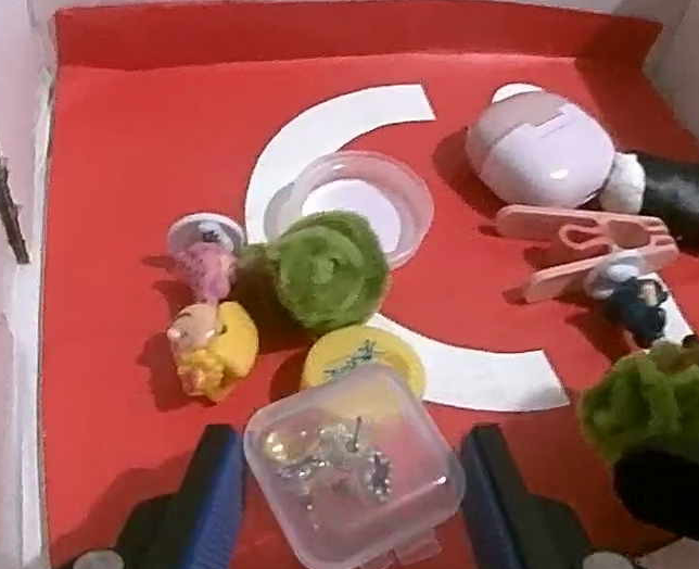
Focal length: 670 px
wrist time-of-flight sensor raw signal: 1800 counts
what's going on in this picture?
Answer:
a gripper is over a red surface with white curved markings, with a clear case of small shiny items between its fingers and little figurines, green fuzzy things, a pink clip and a round clear tub scattered around.
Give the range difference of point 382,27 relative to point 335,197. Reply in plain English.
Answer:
Along the viewing axis, point 382,27 lies beyond point 335,197 by 0.039 meters.
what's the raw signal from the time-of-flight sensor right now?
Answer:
1800 counts
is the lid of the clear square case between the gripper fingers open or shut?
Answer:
it's shut.
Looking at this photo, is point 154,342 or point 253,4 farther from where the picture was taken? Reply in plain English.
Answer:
Between point 154,342 and point 253,4, the more distant from the lens is point 253,4.
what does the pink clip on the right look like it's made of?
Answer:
it looks like it's made of plastic.
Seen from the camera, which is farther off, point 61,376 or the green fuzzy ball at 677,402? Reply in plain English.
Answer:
Between point 61,376 and the green fuzzy ball at 677,402, the greater distance from the camera belongs to point 61,376.
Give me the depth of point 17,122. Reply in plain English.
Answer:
The camera sees point 17,122 at a depth of 0.168 meters.
